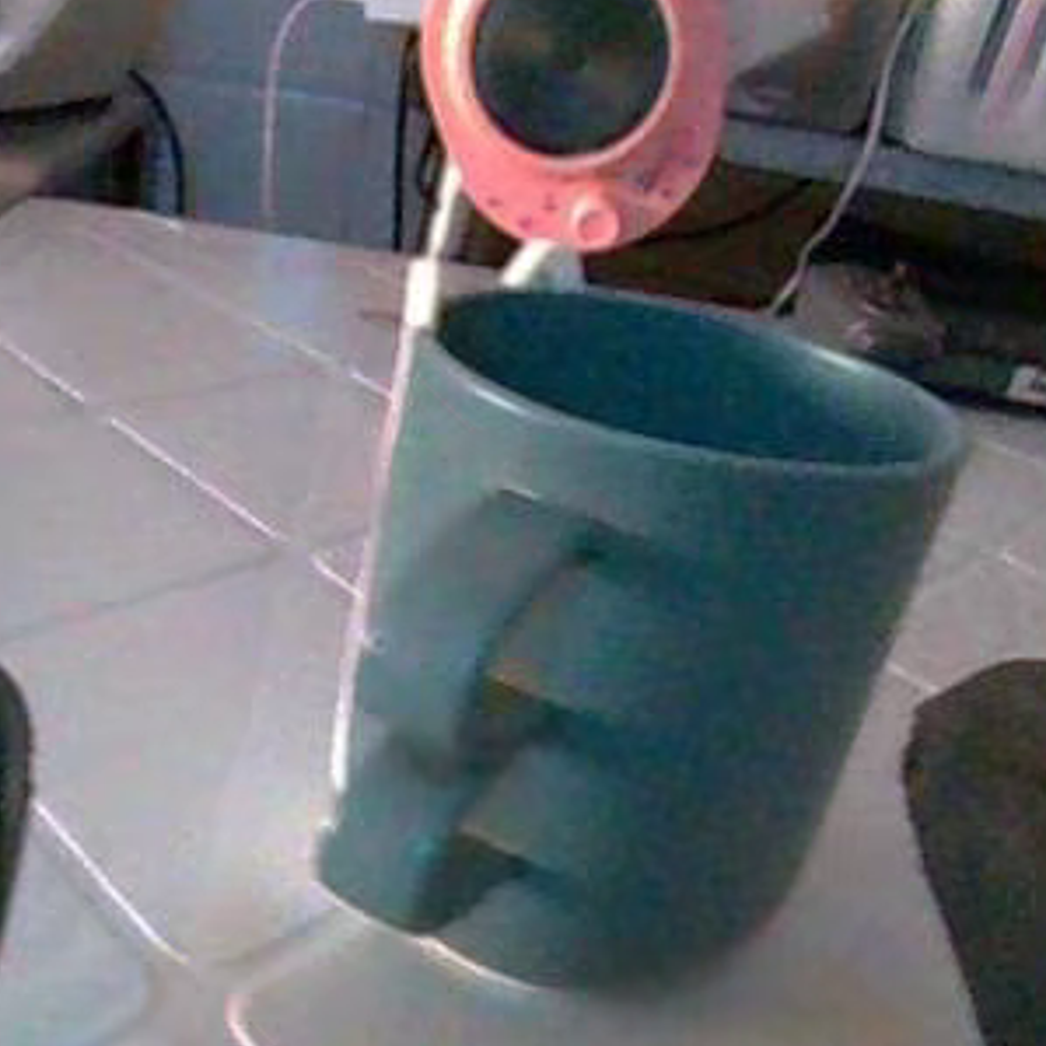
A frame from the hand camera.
How wide does the mug at <645, 641> measure?
Answer:
7.5 centimetres
Along the viewing direction, how far away is the mug at <645, 641>?
Answer:
18.6 centimetres
